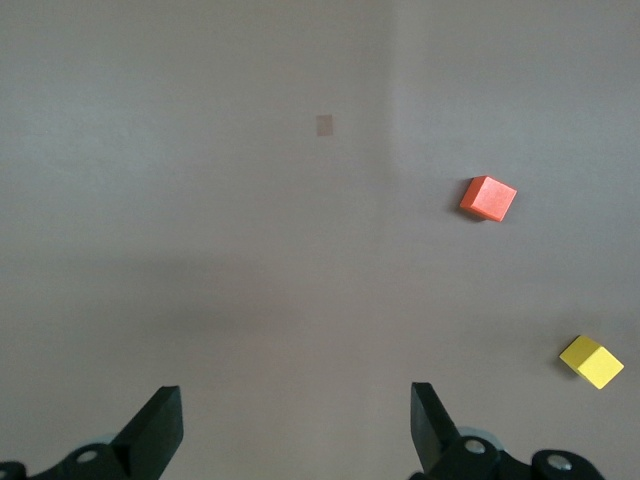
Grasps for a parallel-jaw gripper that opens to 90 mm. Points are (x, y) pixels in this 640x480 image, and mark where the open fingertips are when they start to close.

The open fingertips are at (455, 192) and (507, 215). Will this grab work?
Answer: Yes

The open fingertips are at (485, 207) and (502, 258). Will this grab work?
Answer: No

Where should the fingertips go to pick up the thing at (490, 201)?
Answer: [[475, 172], [490, 225]]

